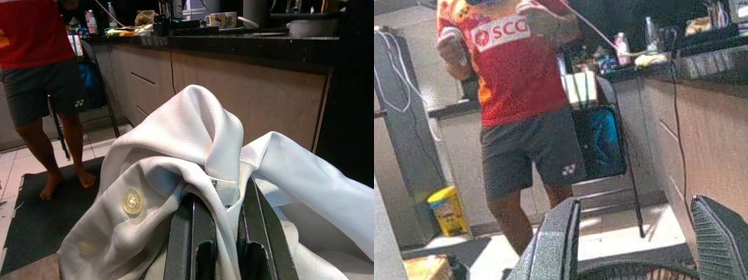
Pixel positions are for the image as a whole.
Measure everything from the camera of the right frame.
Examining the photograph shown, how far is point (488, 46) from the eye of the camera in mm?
1368

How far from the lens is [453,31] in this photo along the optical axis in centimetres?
130.8

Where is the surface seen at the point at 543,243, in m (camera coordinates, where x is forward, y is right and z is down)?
(0.087, -0.004, 0.022)

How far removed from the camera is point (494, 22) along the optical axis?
1.352 meters

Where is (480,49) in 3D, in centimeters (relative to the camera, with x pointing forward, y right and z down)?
(137.8, -26.0, -29.4)

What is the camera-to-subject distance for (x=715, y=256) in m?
0.090

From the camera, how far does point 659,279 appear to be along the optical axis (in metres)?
0.481

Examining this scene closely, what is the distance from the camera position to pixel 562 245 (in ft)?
0.281

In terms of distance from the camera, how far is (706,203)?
101 mm

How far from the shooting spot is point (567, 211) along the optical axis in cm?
10.2

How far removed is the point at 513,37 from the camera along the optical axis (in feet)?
4.445

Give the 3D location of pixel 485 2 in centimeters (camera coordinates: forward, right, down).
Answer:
(132.8, -23.4, -42.9)
